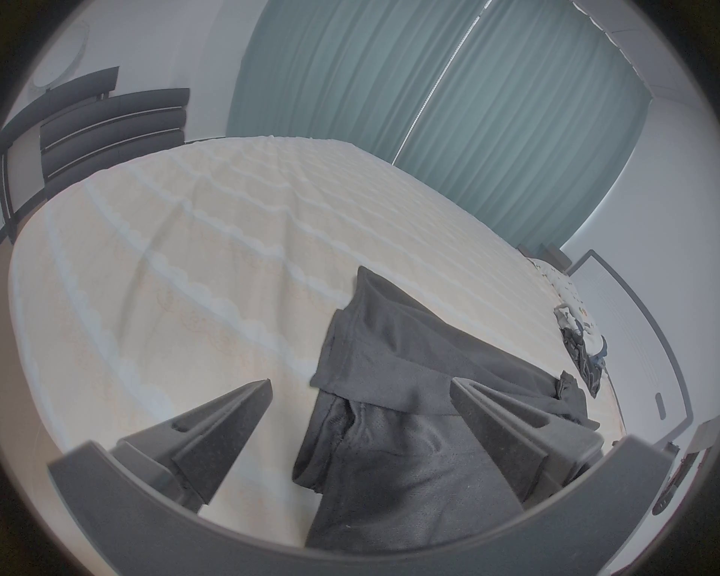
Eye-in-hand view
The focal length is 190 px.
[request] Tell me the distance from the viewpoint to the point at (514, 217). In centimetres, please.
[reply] About 129.7 cm.
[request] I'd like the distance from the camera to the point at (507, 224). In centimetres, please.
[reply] About 135.0 cm.
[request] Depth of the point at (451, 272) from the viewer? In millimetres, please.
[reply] About 336 mm.
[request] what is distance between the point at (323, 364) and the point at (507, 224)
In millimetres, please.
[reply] About 1857 mm.
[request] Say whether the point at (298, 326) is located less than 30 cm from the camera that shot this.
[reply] Yep.
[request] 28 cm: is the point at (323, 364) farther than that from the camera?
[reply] Nope.
